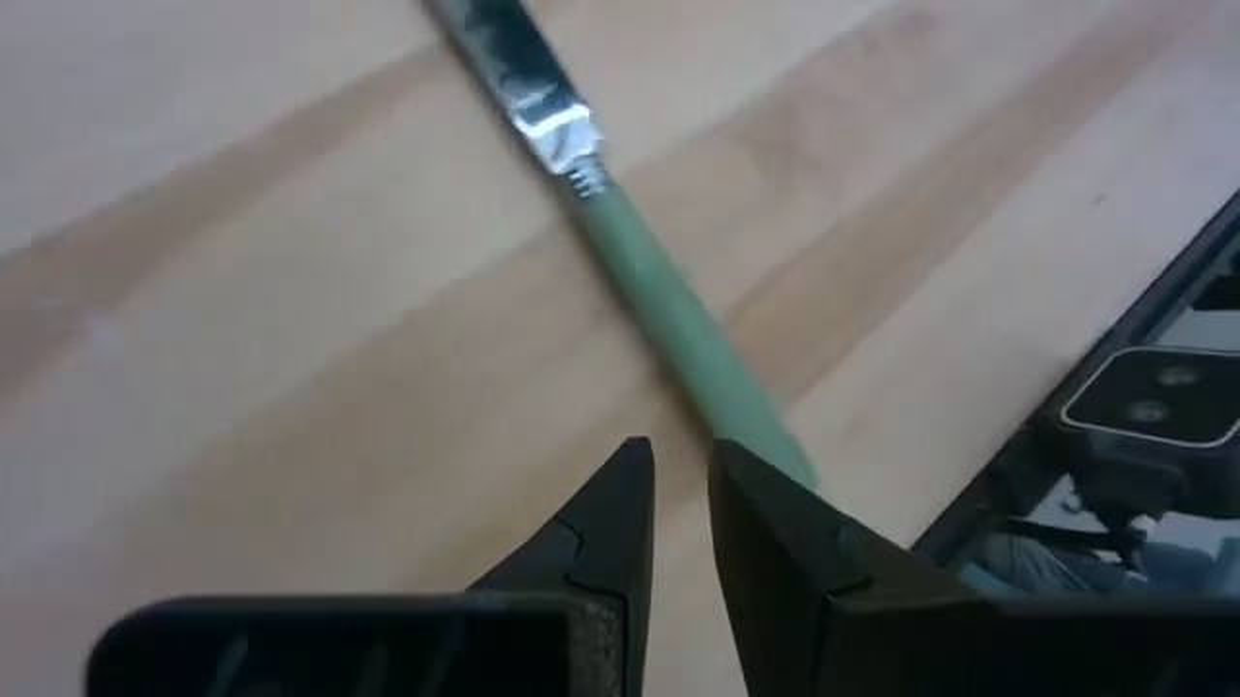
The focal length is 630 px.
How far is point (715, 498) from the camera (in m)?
0.10
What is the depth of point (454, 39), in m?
0.14
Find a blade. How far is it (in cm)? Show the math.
Position in the image: (562, 142)
Edges: (489, 92), (551, 52)
Span in the image = sqrt((551 - 489)^2 + (92 - 52)^2) = 74 px
True span: about 1.8 cm
Distance from the camera = focal length * true span / span in the image = 630 * 1.8 / 74 = 15.3 cm
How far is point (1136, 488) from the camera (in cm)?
18.6
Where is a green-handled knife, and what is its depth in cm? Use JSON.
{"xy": [500, 41], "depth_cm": 14.2}
